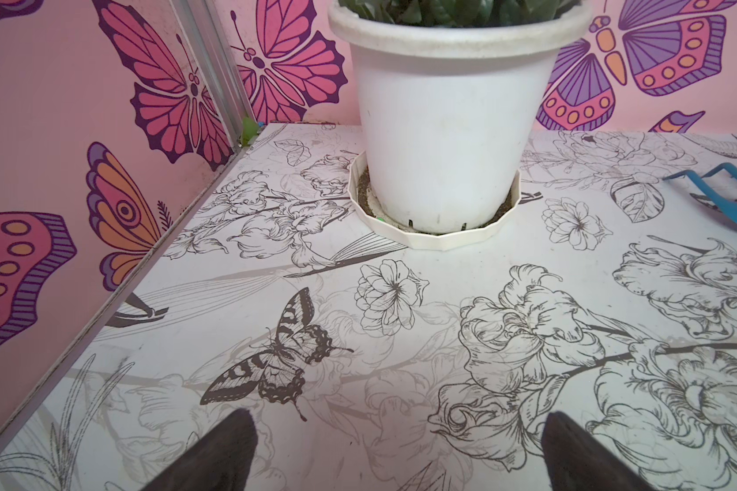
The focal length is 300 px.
- For a student exercise: find the displacement, in the gripper frame, from the fingertips to the green plant. Reply in plain English.
- Estimate: 0.9 cm right, 12.7 cm up and 14.7 cm forward.
